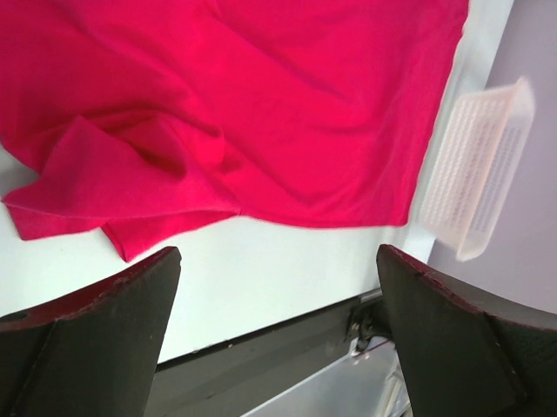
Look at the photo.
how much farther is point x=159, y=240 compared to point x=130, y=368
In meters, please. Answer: Around 0.183 meters.
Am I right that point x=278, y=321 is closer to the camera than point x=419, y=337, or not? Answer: No.
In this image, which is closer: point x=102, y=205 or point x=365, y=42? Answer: Point x=102, y=205.
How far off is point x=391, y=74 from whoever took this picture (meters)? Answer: Around 0.461 meters.
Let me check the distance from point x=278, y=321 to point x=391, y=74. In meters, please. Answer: Around 0.369 meters.
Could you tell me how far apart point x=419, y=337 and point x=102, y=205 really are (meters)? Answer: Around 0.182 meters.
